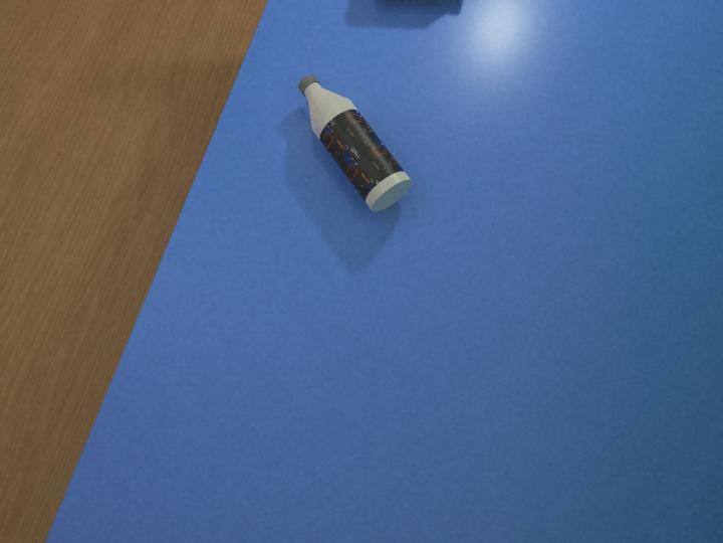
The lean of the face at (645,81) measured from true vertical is 90 degrees.
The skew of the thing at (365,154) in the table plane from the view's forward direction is 35 degrees.
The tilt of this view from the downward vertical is 16 degrees.
